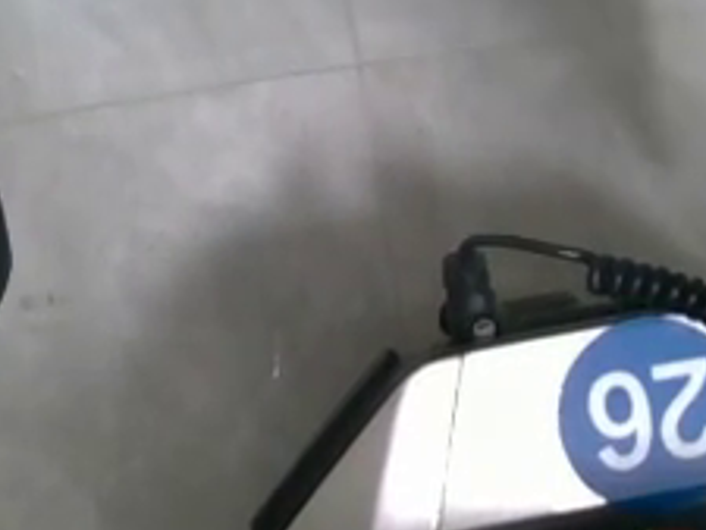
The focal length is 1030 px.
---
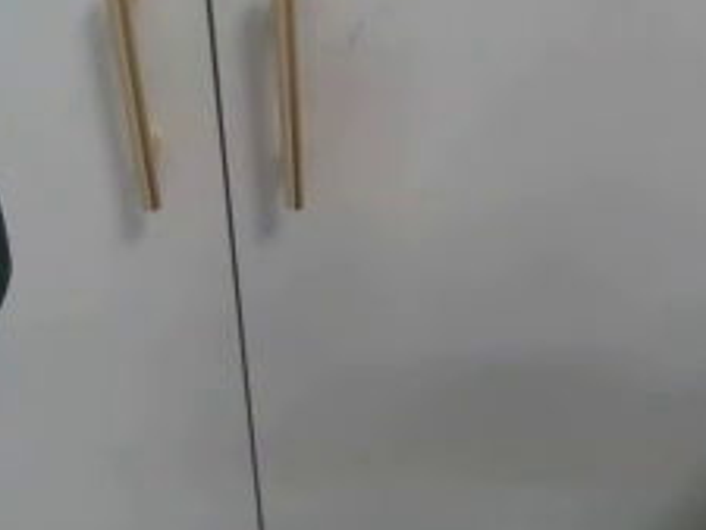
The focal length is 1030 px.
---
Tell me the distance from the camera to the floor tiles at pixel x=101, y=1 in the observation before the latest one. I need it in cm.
66.0 cm
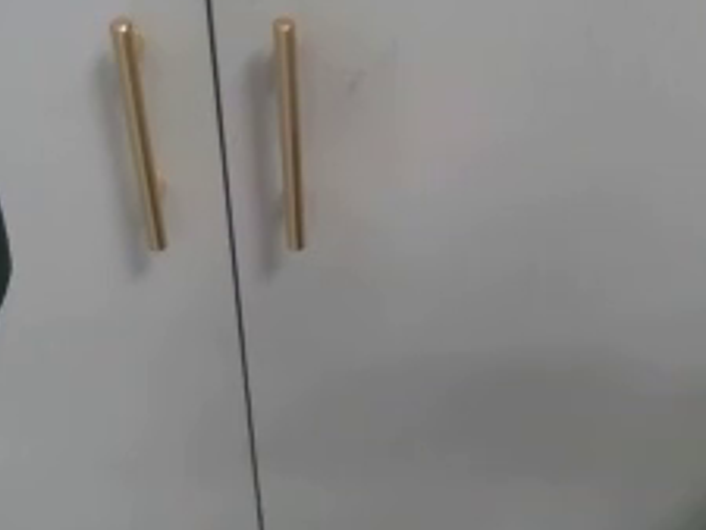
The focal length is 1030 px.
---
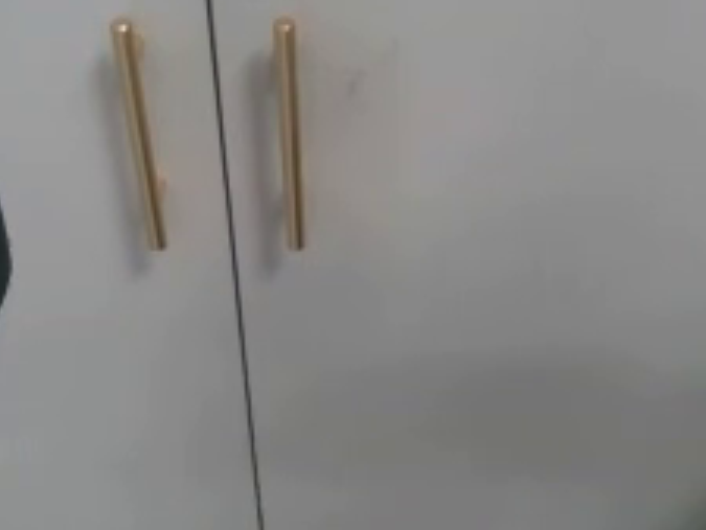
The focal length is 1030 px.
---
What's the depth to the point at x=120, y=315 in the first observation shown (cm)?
68.9 cm
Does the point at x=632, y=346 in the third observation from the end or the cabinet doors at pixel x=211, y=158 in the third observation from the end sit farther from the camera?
The point at x=632, y=346 in the third observation from the end
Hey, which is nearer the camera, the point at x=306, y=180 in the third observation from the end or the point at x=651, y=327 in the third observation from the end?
The point at x=306, y=180 in the third observation from the end
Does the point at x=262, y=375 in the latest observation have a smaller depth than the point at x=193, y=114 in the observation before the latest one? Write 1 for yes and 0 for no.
0
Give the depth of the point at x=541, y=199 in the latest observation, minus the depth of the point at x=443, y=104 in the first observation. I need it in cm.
-18.7 cm
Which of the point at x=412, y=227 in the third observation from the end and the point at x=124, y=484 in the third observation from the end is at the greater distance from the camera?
The point at x=124, y=484 in the third observation from the end
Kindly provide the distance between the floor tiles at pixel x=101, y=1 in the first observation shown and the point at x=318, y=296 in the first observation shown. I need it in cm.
24.3 cm
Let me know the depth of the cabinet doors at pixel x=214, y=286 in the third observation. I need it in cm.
53.7 cm
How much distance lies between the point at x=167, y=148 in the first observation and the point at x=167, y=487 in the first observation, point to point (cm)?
23.5 cm
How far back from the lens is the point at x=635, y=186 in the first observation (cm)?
72.4 cm
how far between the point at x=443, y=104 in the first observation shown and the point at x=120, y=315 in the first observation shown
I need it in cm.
26.1 cm
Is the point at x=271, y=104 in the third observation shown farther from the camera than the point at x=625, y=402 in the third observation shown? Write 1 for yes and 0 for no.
0
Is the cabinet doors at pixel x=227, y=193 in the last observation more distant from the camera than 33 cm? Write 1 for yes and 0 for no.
1
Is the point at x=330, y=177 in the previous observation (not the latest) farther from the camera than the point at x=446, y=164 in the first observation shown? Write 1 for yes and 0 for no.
0
